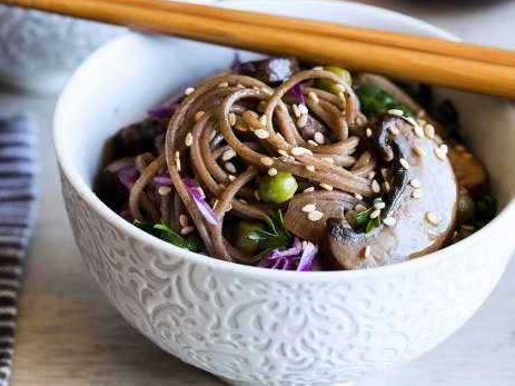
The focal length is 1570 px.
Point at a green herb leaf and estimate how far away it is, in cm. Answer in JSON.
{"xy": [171, 236], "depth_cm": 40.6}
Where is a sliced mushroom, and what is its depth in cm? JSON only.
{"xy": [404, 204], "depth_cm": 40.8}
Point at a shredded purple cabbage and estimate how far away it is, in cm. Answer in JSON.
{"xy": [290, 257], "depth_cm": 40.1}
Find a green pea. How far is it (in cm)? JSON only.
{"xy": [333, 85], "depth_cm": 43.7}
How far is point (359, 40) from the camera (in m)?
0.446
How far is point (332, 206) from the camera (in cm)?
40.8
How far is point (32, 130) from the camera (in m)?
0.534
